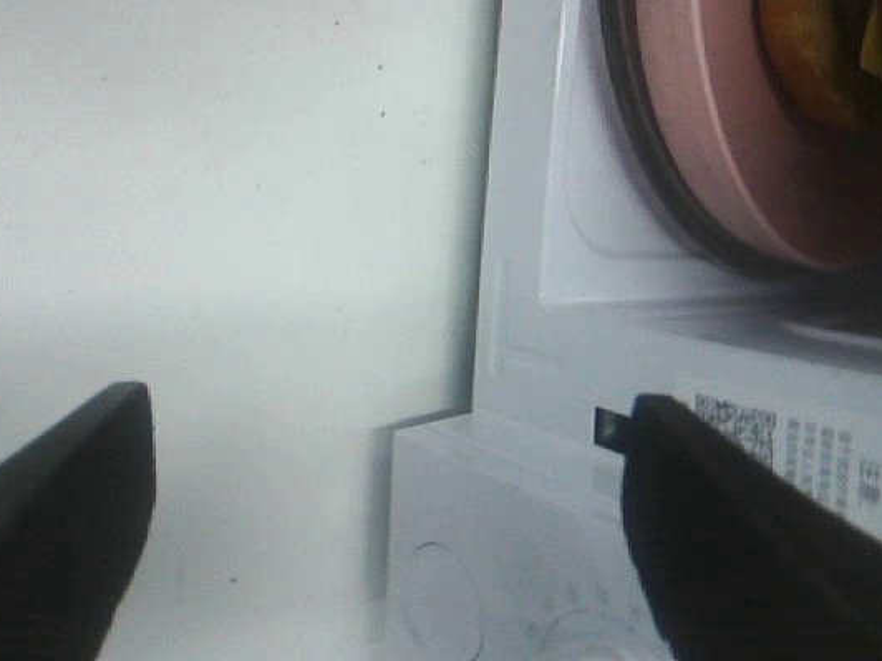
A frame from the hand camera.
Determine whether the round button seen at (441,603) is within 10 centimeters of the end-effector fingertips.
Nope.

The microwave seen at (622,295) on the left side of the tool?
Nope.

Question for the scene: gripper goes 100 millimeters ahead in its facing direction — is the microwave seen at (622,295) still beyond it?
Yep.

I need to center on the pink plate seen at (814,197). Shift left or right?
Going by the photo, right.

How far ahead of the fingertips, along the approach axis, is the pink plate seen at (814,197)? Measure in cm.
Still 18.4 centimeters.

